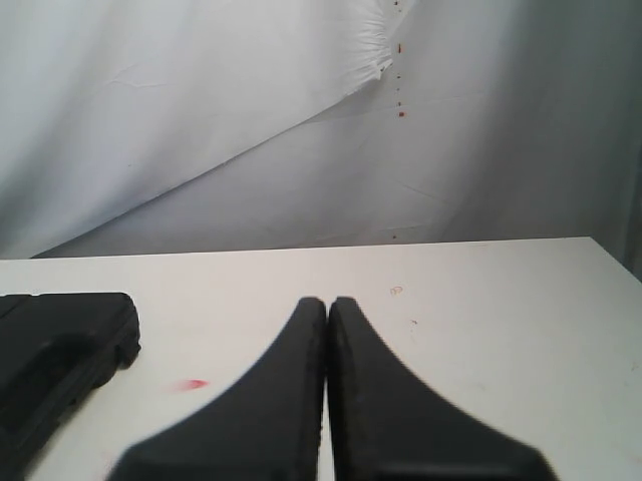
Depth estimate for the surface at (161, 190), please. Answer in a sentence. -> The distance from the camera to the surface at (161, 190) is 99.7 cm.
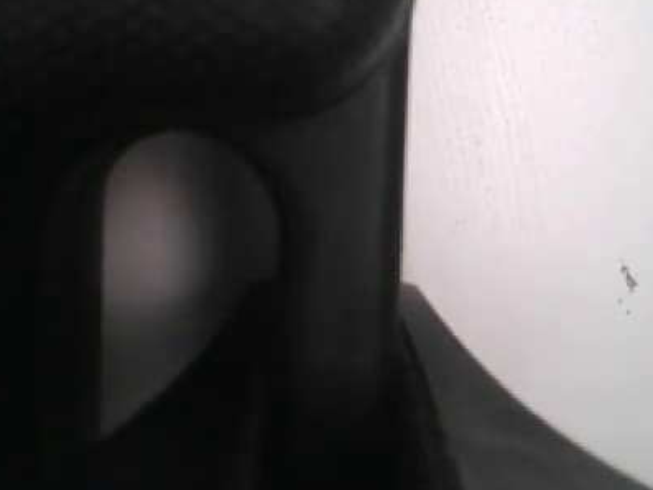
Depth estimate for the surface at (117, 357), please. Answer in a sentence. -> The distance from the camera to the surface at (117, 357) is 12.3 cm.
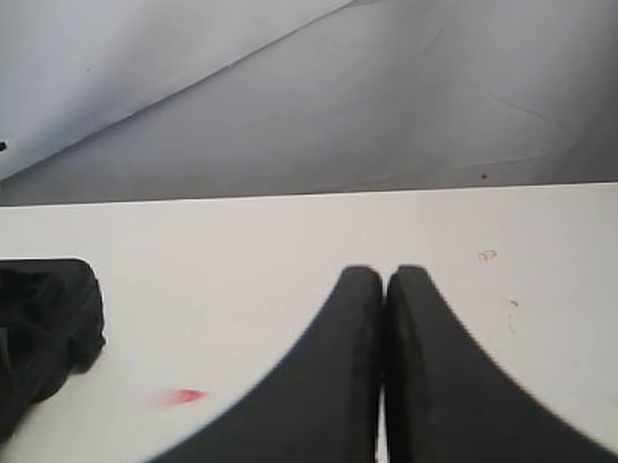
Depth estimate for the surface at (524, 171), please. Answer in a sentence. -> The distance from the camera to the surface at (524, 171) is 98.5 cm.
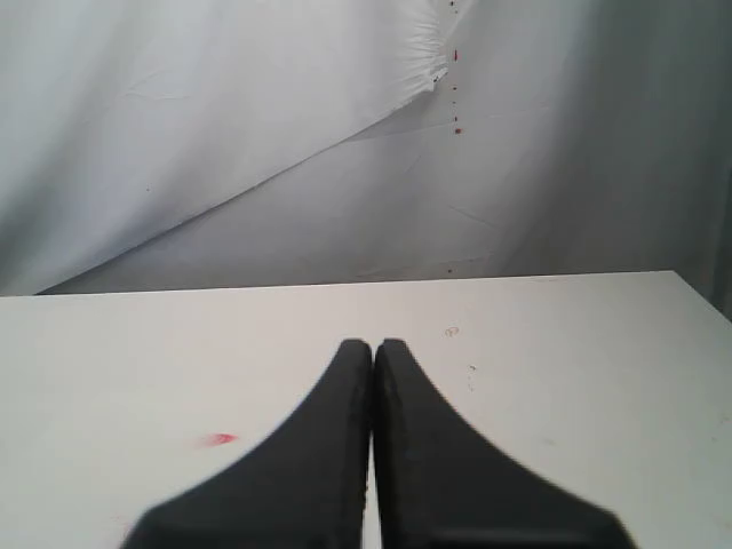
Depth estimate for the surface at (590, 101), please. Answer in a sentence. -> The distance from the camera to the surface at (590, 101) is 89.1 cm.
